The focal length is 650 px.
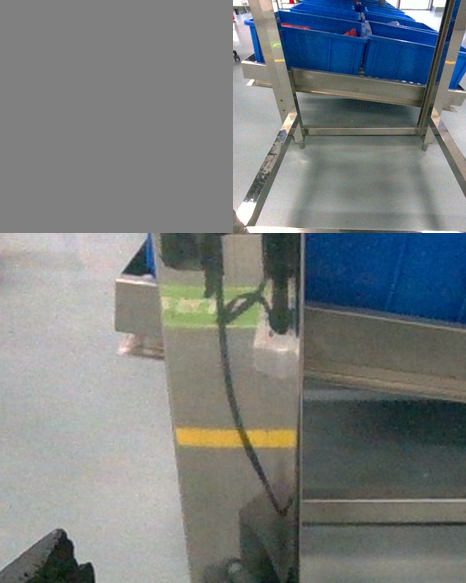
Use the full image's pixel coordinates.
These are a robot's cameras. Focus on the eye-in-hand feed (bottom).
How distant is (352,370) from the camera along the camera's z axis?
85.5cm

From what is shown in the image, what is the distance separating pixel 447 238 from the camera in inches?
31.05

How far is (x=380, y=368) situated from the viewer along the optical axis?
0.85m

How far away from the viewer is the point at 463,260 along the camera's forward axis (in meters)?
0.80

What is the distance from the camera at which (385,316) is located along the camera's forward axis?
32.34 inches

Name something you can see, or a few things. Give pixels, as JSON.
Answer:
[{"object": "steel upright post", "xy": [238, 416]}]

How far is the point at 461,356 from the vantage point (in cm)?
83.0
